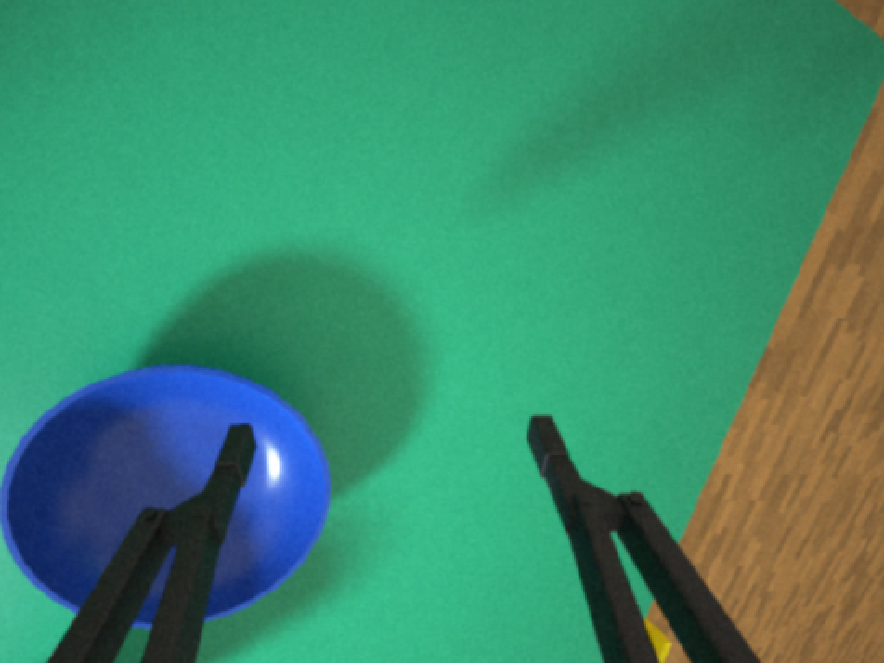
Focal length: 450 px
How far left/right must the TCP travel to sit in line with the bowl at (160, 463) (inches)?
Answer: 5.0in to the left
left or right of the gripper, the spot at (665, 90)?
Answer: right
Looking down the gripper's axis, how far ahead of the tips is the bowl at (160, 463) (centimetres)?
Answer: 4.9cm
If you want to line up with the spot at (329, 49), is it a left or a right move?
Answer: left
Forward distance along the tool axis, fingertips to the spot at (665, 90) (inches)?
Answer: 8.2in
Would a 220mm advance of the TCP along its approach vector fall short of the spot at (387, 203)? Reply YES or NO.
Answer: NO
